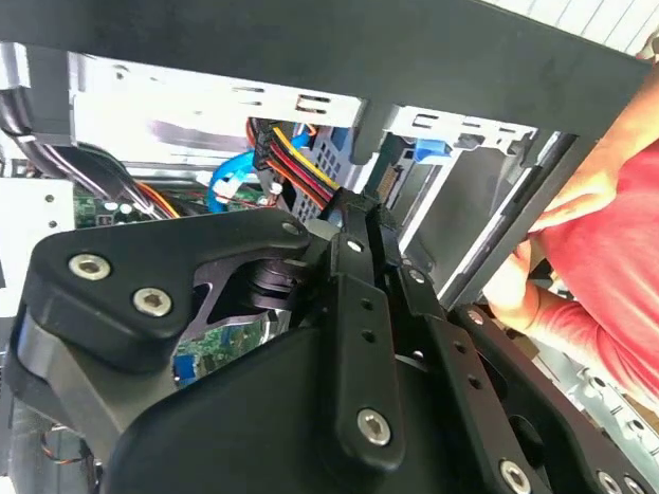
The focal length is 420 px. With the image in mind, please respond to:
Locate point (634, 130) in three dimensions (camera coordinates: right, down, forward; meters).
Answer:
(0.354, -0.135, 0.481)

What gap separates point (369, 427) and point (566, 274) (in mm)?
794

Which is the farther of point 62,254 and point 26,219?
point 26,219

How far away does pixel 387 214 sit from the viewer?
0.504 feet

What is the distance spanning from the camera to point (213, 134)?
0.311m

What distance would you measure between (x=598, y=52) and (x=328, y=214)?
0.121m

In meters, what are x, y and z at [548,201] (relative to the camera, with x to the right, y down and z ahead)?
(0.115, -0.024, 0.220)

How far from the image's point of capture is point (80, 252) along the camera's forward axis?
7.2 centimetres

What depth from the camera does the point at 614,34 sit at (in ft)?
1.318

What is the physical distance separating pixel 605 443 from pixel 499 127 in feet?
0.414

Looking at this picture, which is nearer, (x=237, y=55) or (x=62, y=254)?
(x=62, y=254)

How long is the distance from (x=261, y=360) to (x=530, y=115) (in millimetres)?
151

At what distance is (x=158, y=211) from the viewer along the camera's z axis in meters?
0.250

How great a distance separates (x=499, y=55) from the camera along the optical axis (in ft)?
0.464

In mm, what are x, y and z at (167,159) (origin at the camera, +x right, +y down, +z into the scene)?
(-120, -65, 309)

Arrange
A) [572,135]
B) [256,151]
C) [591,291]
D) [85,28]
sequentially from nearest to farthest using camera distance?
1. [85,28]
2. [256,151]
3. [572,135]
4. [591,291]

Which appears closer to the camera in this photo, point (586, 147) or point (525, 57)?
point (525, 57)

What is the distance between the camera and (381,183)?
0.199 metres

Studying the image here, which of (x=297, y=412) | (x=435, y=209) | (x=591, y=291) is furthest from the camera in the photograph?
(x=591, y=291)

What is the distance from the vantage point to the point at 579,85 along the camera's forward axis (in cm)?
16.6

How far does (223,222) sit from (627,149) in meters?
0.543

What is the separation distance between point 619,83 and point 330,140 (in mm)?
131

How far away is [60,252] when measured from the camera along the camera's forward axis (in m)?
0.069
